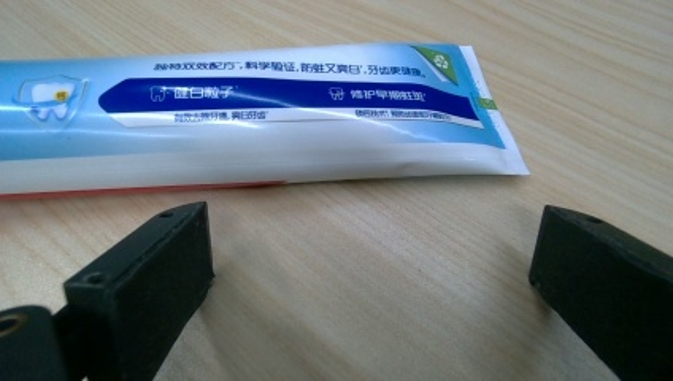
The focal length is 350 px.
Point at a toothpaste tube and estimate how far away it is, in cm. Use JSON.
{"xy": [372, 110], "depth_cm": 10.4}
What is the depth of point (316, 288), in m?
0.099
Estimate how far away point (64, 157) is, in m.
0.091
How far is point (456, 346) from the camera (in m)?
0.092
